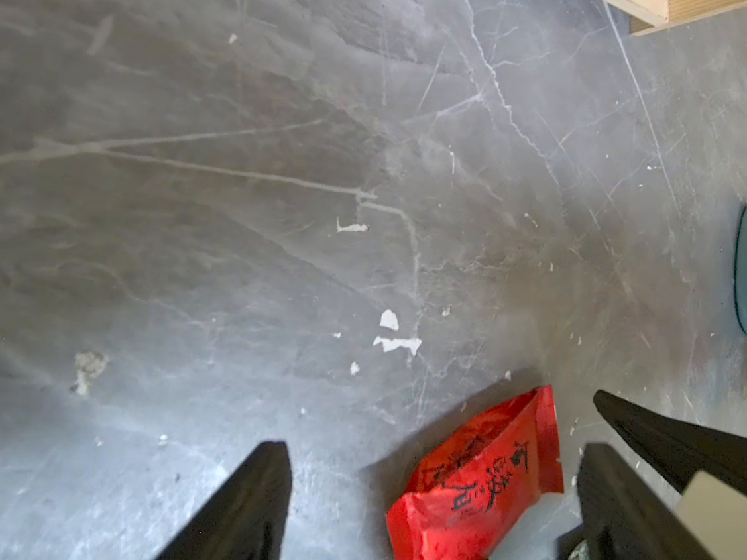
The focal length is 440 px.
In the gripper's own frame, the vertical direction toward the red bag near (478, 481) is down.
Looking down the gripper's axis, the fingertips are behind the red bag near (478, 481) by 0.056 meters.
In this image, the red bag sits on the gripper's right.
